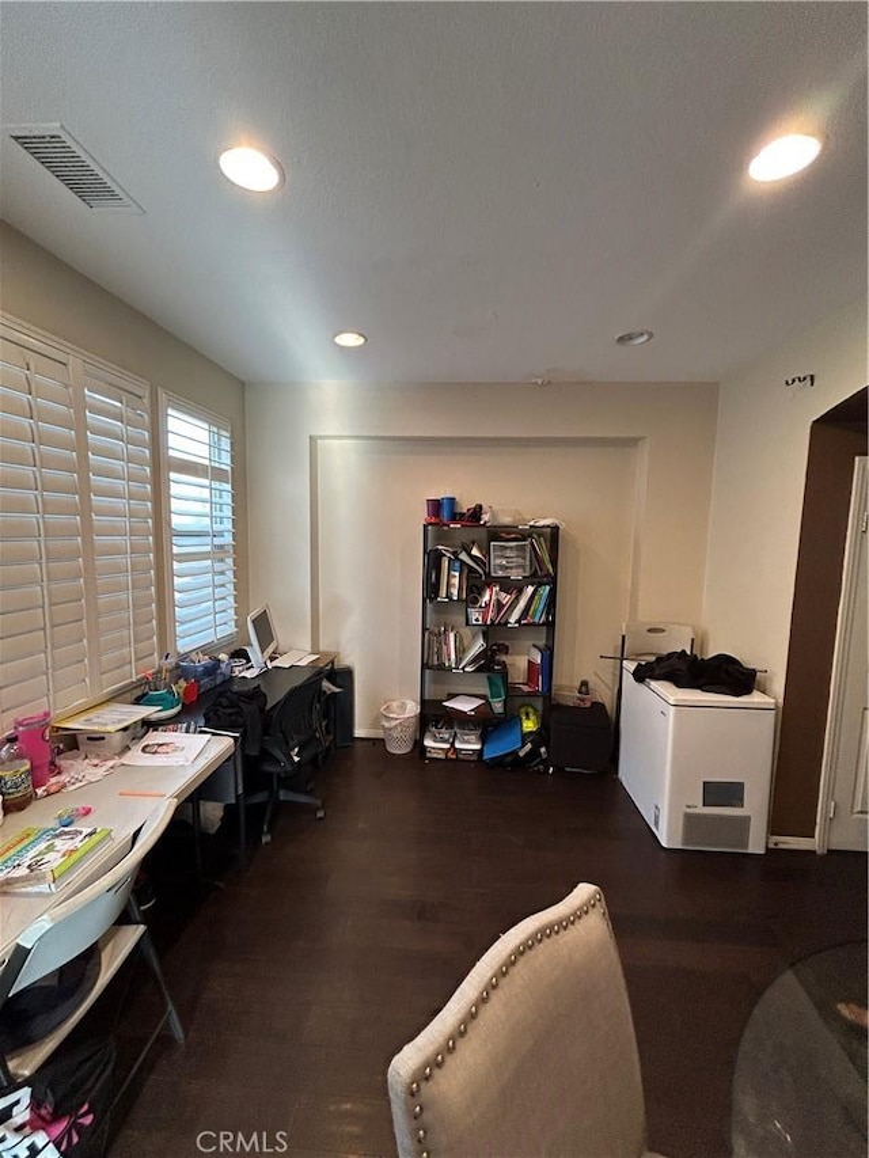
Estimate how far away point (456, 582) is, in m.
3.252
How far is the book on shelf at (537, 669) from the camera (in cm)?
329.9
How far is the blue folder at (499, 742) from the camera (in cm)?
328.3
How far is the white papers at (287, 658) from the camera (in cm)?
327.3
